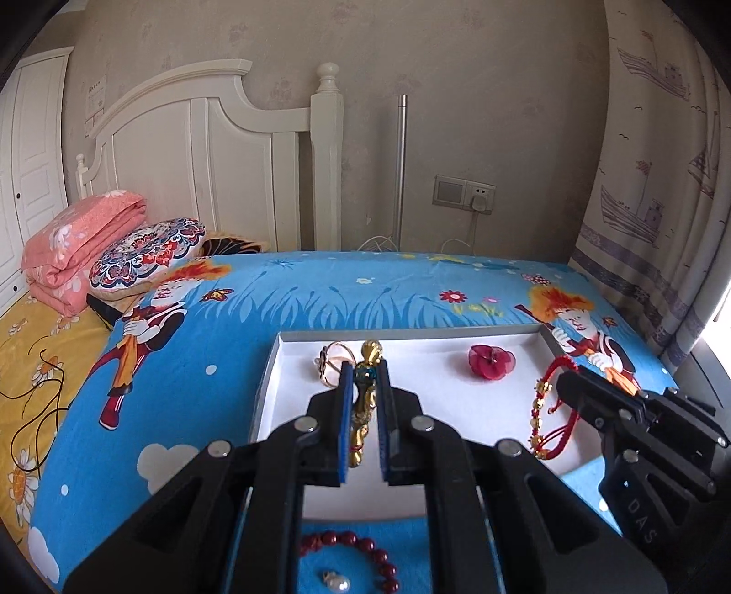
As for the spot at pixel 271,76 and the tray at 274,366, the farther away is the spot at pixel 271,76.
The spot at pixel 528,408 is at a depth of 21.5 centimeters.
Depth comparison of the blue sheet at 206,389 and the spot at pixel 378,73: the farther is the spot at pixel 378,73.
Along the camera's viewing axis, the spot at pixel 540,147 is 57.9 centimeters out.
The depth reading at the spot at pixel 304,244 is 84.1 centimeters.
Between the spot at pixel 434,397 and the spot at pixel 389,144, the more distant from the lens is the spot at pixel 389,144.
